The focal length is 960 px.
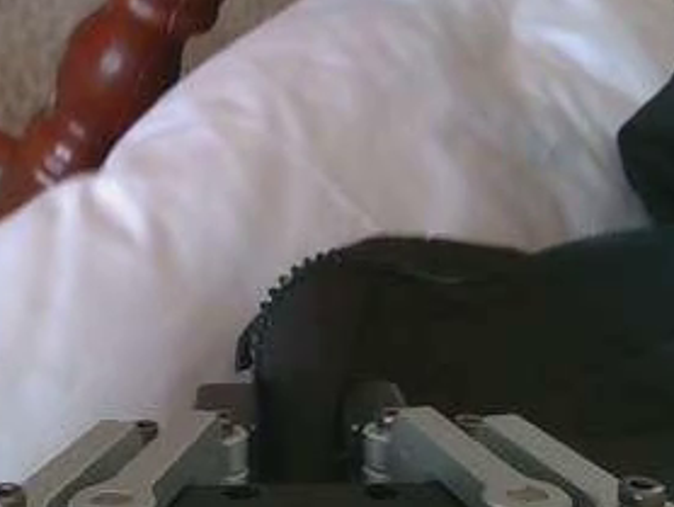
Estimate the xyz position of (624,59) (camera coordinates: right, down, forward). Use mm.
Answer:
(210, -144, 719)

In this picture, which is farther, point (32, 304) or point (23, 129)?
point (23, 129)

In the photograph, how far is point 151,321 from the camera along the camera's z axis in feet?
1.052

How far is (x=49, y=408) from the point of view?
11.07 inches

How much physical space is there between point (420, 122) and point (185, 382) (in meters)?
0.234

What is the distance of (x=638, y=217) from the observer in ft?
1.919

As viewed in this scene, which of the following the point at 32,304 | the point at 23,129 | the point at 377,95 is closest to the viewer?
the point at 32,304

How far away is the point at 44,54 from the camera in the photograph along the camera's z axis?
52.09 inches

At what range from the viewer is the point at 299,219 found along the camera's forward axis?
1.300 feet

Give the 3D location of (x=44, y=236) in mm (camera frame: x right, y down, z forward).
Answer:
(-102, -6, 326)

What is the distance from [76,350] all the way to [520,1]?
515 millimetres

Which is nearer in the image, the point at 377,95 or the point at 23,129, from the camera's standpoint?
the point at 377,95

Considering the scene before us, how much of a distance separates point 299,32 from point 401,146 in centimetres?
9.5

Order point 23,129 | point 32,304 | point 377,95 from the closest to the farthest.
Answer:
point 32,304 < point 377,95 < point 23,129

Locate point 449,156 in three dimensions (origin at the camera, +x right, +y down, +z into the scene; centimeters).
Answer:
(5.7, -5.0, 49.4)

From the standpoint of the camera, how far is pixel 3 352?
0.284 m

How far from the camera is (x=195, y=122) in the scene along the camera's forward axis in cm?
40.8

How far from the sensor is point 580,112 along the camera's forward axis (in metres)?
0.643

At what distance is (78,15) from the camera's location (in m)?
1.423

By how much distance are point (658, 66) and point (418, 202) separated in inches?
14.16

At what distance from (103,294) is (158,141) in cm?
9.5
